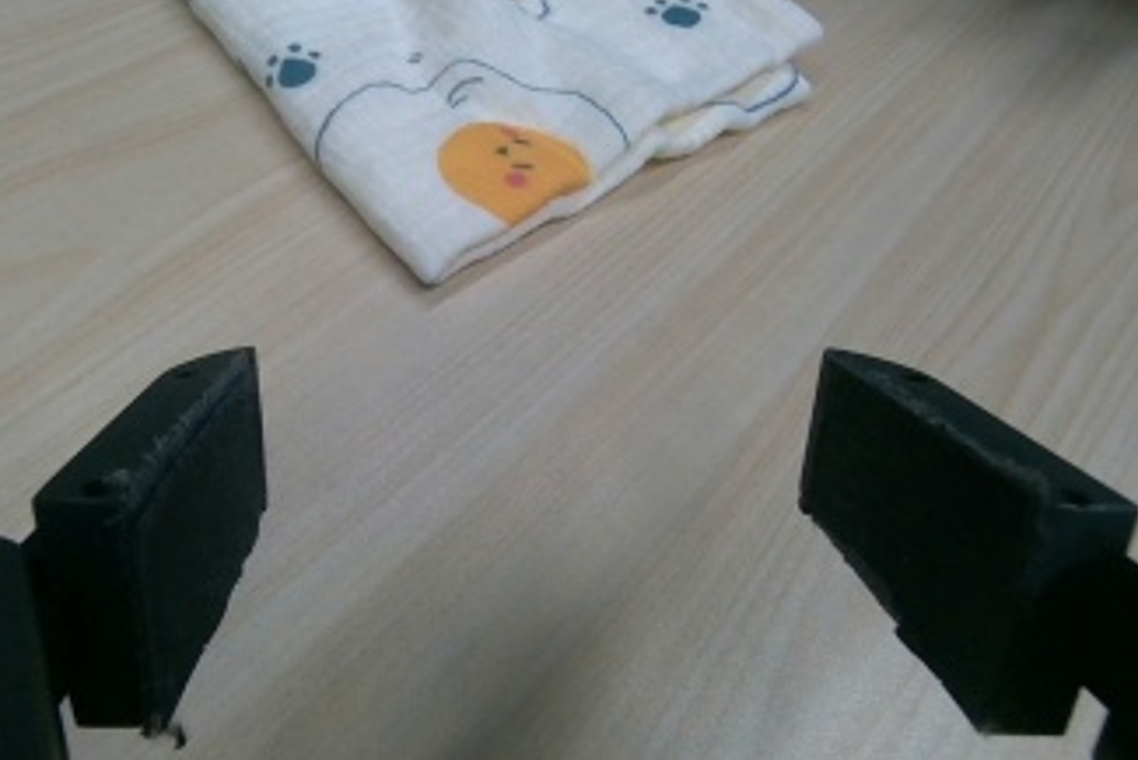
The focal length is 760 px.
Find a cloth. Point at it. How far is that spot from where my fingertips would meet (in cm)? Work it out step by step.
Where the fingertips would meet: pixel (534, 397), depth ≈ 11.4 cm
Cloth: pixel (498, 47), depth ≈ 20.4 cm
Forward = object depth − fingertip depth = 20.4 − 11.4 = 9.0 cm
Right of the fingertips ≈ -0.2 cm
Down from the fingertips ≈ -8.8 cm
Total distance = √(forward² + right² + down²) = √(9.0² + (-0.2)² + (-8.8)²) = 12.6 cm
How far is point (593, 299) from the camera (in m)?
0.176
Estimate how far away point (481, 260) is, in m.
0.180
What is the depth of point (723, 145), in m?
0.213
